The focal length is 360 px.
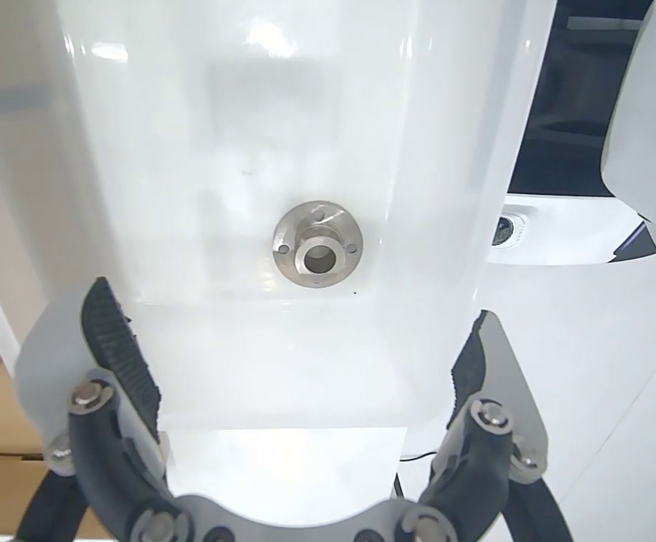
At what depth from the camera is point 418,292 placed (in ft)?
0.621

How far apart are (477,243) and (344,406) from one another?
9.8cm

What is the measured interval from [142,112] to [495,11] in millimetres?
163

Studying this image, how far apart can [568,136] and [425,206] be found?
1.652 ft

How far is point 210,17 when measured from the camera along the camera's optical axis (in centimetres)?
16.8

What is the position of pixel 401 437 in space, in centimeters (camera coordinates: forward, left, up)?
(35.1, -7.3, -16.6)

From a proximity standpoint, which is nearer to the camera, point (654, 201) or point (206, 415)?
point (206, 415)

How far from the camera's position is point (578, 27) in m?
0.476

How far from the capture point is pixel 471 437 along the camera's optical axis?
7.9 cm

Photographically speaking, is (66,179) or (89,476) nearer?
(89,476)

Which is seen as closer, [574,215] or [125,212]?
[125,212]

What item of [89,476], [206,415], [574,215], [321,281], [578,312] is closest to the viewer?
[89,476]

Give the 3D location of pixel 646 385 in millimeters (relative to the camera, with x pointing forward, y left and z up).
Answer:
(1311, -1163, -415)

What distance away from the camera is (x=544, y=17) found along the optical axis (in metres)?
0.104

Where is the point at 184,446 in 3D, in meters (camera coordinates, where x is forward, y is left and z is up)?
(0.311, 0.134, -0.164)

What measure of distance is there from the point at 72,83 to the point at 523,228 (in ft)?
2.021

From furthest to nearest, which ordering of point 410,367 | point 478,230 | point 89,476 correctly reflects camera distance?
point 410,367, point 478,230, point 89,476

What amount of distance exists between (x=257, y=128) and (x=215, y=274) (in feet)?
0.308

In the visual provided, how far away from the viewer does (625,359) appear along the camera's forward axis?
4.019ft

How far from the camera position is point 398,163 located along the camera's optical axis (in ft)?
0.670

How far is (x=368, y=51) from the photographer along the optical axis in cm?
18.3

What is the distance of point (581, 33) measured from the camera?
0.479 m

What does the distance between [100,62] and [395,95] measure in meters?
0.150
